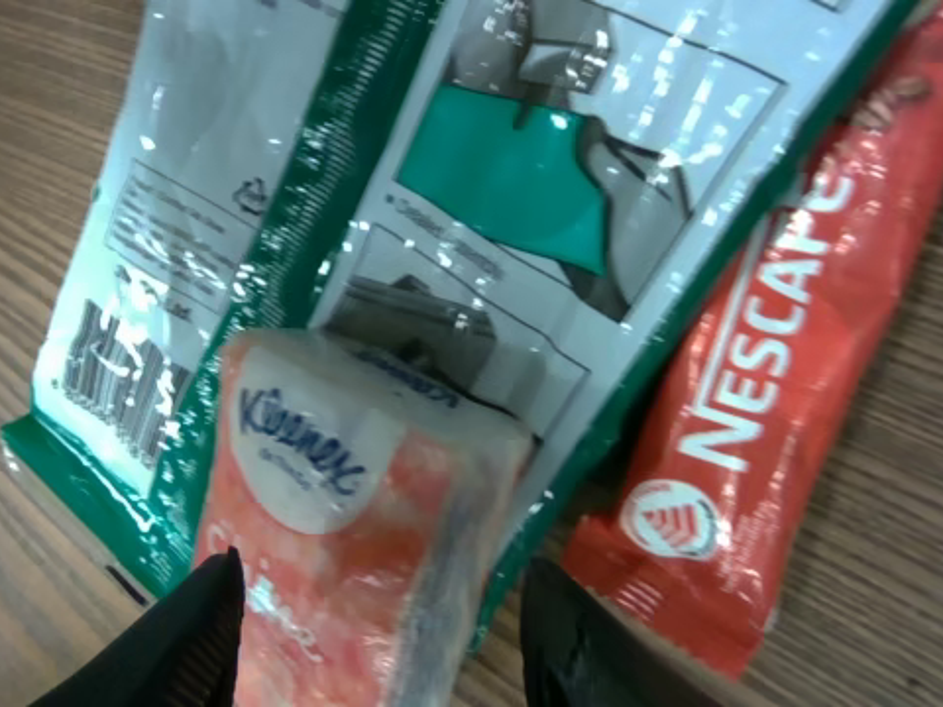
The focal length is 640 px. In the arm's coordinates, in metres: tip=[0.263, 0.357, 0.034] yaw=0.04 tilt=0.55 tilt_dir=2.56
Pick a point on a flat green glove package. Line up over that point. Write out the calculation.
Flat green glove package: pixel (346, 197)
Going straight down, the gripper lands at: (392, 573)
Error right in the image ≈ -0.024 m
Error up in the image ≈ 0.061 m
Image right, in the arm's axes = (cos(yaw), sin(yaw)) = (cos(0.04), sin(0.04)) = (0.999, 0.040)
Image up, in the arm's axes = (-sin(yaw), cos(yaw)) = (-0.040, 0.999)
Move = error right × image right + error up × image up = -0.024 × (0.999, 0.040) + 0.061 × (-0.040, 0.999) = (-0.026, 0.060) m
New position = tip + move = (0.263, 0.357) + (-0.026, 0.060) = (0.237, 0.417) m
Distance to move = √((-0.026)² + 0.060²) = 0.065 m
Lined up to begin with (within 0.02 m)? 0.065 ≥ 0.02, so no
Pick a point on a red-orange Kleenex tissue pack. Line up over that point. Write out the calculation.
Red-orange Kleenex tissue pack: pixel (346, 531)
Going straight down, the gripper lands at: (392, 573)
Error right in the image ≈ -0.009 m
Error up in the image ≈ 0.005 m
Image right, in the arm's axes = (cos(yaw), sin(yaw)) = (cos(0.04), sin(0.04)) = (0.999, 0.040)
Image up, in the arm's axes = (-sin(yaw), cos(yaw)) = (-0.040, 0.999)
Move = error right × image right + error up × image up = -0.009 × (0.999, 0.040) + 0.005 × (-0.040, 0.999) = (-0.009, 0.005) m
New position = tip + move = (0.263, 0.357) + (-0.009, 0.005) = (0.254, 0.362) m
Distance to move = √((-0.009)² + 0.005²) = 0.010 m
Lined up to begin with (within 0.02 m)? 0.010 < 0.02, so yes
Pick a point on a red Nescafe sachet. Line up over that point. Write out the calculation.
Red Nescafe sachet: pixel (741, 433)
Going straight down, the gripper lands at: (392, 573)
Error right in the image ≈ 0.047 m
Error up in the image ≈ 0.022 m
Image right, in the arm's axes = (cos(yaw), sin(yaw)) = (cos(0.04), sin(0.04)) = (0.999, 0.040)
Image up, in the arm's axes = (-sin(yaw), cos(yaw)) = (-0.040, 0.999)
Move = error right × image right + error up × image up = 0.047 × (0.999, 0.040) + 0.022 × (-0.040, 0.999) = (0.046, 0.024) m
New position = tip + move = (0.263, 0.357) + (0.046, 0.024) = (0.309, 0.381) m
Distance to move = √(0.046² + 0.024²) = 0.052 m
Lined up to begin with (within 0.02 m)? 0.052 ≥ 0.02, so no
